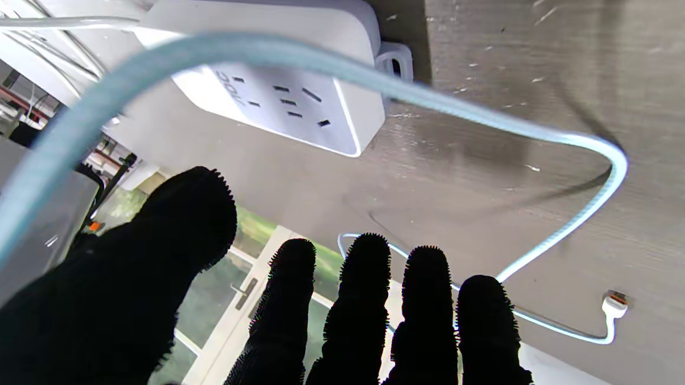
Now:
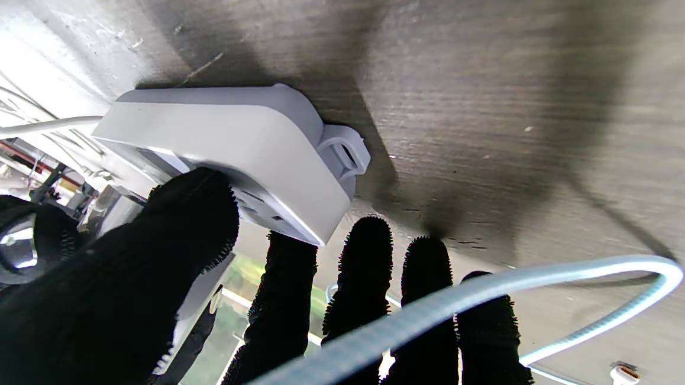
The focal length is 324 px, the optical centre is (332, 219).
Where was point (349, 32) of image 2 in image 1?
out of view
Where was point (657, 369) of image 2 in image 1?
[659, 292]
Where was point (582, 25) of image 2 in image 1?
out of view
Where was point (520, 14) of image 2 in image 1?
out of view
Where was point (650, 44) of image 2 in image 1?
out of view
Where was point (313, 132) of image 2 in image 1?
moved
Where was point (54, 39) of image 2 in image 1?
out of view
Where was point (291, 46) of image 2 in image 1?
out of view
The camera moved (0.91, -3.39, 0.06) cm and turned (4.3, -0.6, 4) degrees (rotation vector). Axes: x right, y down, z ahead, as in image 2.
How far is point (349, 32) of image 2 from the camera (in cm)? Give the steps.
Same point in image 1: out of view, so can't triangulate
Depth ≈ 6.1 cm
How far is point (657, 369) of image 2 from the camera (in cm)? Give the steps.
Same point in image 1: (659, 292)
Lens distortion: too large to triangulate
Depth ≈ 14.5 cm
